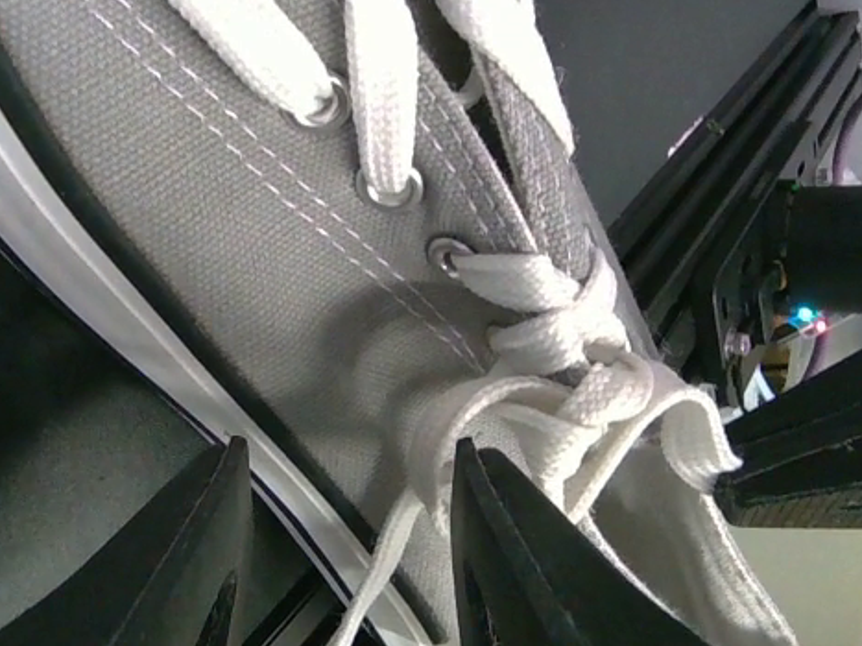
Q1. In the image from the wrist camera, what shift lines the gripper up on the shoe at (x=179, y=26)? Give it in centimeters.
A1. Left: 1.9 cm, up: 5.7 cm

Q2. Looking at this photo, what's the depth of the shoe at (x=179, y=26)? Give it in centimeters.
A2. 8.1 cm

